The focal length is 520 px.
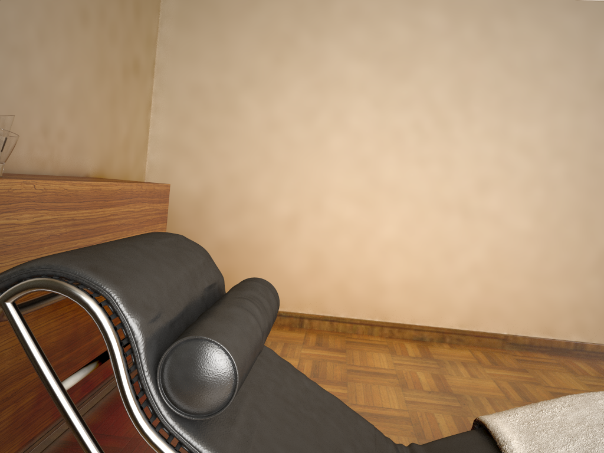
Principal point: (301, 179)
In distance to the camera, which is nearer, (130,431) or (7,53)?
(130,431)

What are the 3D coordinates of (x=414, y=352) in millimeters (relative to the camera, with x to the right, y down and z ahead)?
(684, 1047, 3156)

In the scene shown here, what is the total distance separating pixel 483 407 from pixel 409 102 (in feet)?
6.22

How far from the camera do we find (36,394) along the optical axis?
1.64 m

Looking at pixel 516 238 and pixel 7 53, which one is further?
pixel 516 238

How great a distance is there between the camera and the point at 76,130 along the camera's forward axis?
8.55 feet

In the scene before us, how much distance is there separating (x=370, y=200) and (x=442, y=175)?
1.64 feet

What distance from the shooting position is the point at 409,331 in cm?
343

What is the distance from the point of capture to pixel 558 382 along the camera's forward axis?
9.30 feet

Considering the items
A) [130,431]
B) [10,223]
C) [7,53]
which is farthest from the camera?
[7,53]

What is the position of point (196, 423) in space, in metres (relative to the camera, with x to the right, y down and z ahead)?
(-0.17, 0.39, 0.83)

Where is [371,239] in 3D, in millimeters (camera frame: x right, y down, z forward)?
(465, 400, 3467)

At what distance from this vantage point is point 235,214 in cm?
353

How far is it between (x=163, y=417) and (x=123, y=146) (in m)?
2.60

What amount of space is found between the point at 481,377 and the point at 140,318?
2486 millimetres

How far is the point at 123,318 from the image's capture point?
0.81m

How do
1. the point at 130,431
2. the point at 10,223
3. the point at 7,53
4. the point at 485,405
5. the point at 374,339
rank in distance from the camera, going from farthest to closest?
the point at 374,339, the point at 485,405, the point at 7,53, the point at 130,431, the point at 10,223

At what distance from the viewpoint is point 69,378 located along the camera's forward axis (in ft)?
2.79

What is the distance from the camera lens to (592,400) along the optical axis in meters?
1.24

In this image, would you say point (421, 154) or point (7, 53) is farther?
point (421, 154)

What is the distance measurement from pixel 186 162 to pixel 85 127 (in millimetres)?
942

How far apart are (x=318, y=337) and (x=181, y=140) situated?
1.60 meters

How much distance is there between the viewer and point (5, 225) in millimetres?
1410
